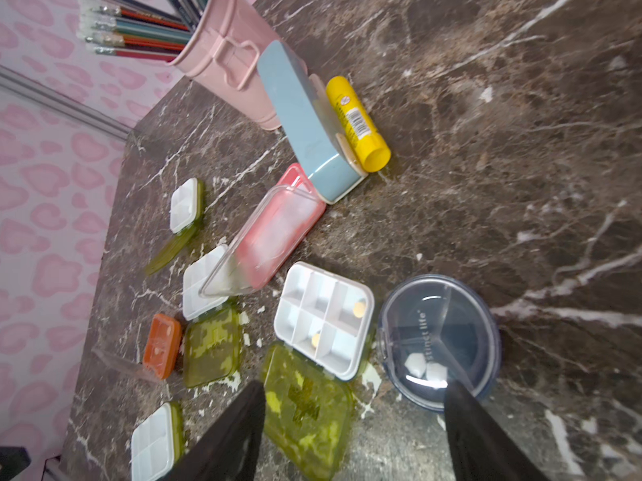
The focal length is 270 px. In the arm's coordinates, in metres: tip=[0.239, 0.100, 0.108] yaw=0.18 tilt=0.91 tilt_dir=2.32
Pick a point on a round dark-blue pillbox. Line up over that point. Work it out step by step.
Round dark-blue pillbox: at (439, 337)
Going straight down, the gripper lands at: (431, 365)
Gap right in the image ~ 0.006 m
Gap up in the image ~ 0.014 m
Image right, in the arm's axes = (cos(yaw), sin(yaw)) = (cos(0.18), sin(0.18)) = (0.984, 0.179)
Image up, in the arm's axes = (-sin(yaw), cos(yaw)) = (-0.179, 0.984)
Move = gap right * image right + gap up * image up = 0.006 * (0.984, 0.179) + 0.014 * (-0.179, 0.984) = (0.003, 0.015) m
New position = tip + move = (0.239, 0.100) + (0.003, 0.015) = (0.242, 0.115) m
Length of the move = sqrt(0.003**2 + 0.015**2) = 0.015 m
Already lined up (within 0.02 m)? 0.015 < 0.02, so yes
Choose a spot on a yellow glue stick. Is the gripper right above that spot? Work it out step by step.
Yellow glue stick: at (359, 124)
Going straight down, the gripper lands at: (431, 365)
Gap right in the image ~ -0.047 m
Gap up in the image ~ 0.169 m
Image right, in the arm's axes = (cos(yaw), sin(yaw)) = (cos(0.18), sin(0.18)) = (0.984, 0.179)
Image up, in the arm's axes = (-sin(yaw), cos(yaw)) = (-0.179, 0.984)
Move = gap right * image right + gap up * image up = -0.047 * (0.984, 0.179) + 0.169 * (-0.179, 0.984) = (-0.076, 0.158) m
New position = tip + move = (0.239, 0.100) + (-0.076, 0.158) = (0.163, 0.258) m
Length of the move = sqrt((-0.076)**2 + 0.158**2) = 0.175 m
Lined up (within 0.02 m)? 0.175 >= 0.02, so no
